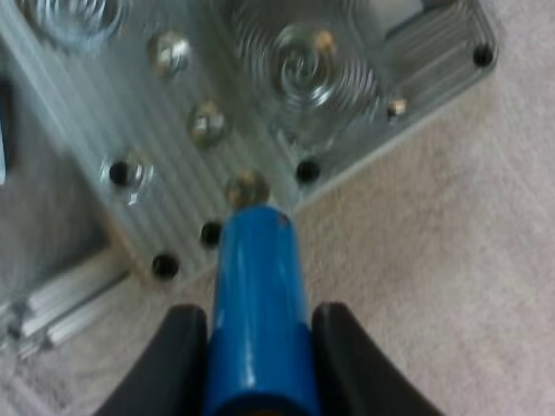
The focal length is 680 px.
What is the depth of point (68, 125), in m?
0.245
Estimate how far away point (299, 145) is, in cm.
27.1
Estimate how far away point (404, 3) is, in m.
0.285
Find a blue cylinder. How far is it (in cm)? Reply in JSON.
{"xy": [261, 368], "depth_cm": 8.8}
